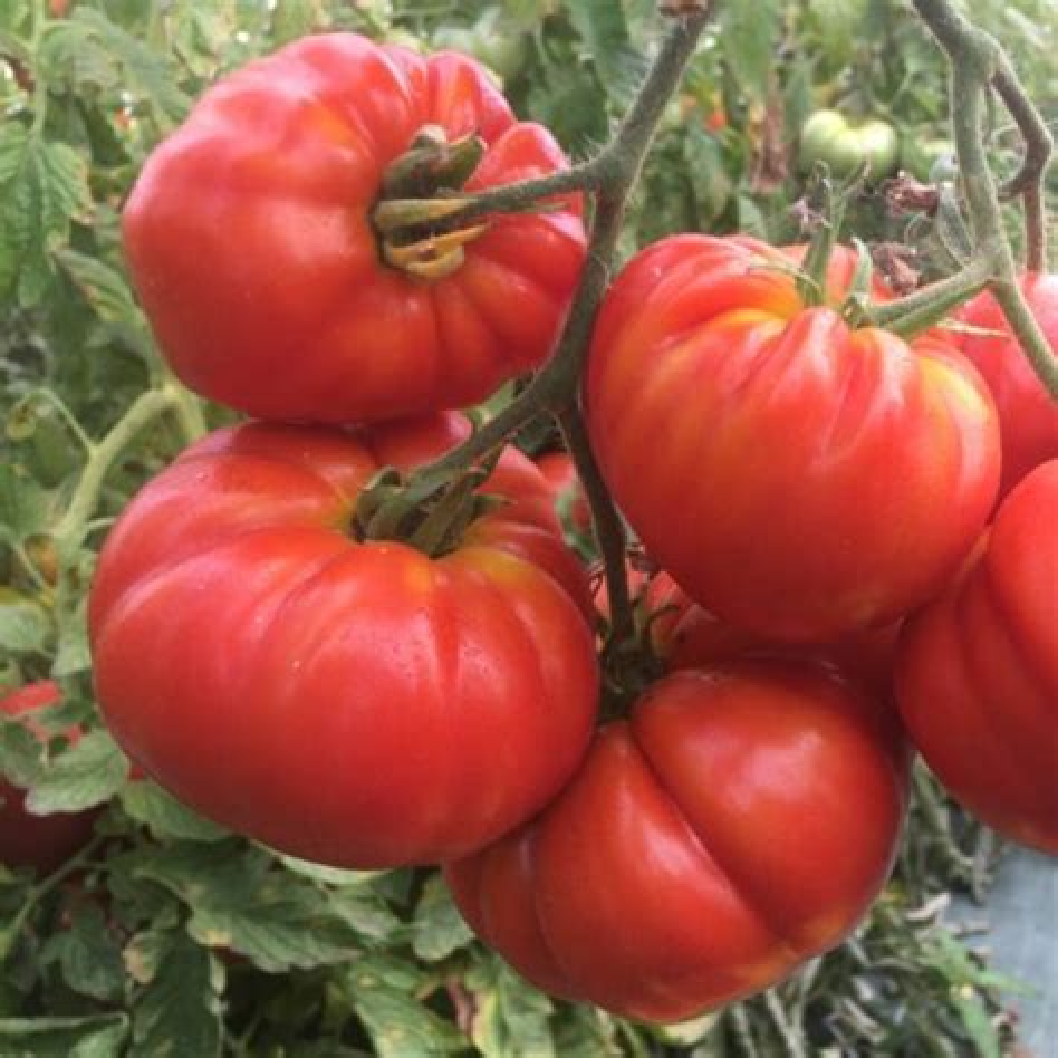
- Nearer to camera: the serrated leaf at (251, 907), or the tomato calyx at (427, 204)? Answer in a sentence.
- The tomato calyx sits closer.
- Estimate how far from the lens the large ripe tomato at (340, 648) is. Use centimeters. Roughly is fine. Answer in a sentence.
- That's 51 centimetres.
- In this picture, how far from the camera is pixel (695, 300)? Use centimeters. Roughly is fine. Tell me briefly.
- Somewhere near 51 centimetres.
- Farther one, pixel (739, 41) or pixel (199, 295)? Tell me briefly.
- Farther: pixel (739, 41)
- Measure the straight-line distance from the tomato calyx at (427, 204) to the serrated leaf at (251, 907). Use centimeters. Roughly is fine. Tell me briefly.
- roughly 33 centimetres
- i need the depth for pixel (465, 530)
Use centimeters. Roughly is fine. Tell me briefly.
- 54 centimetres or so.
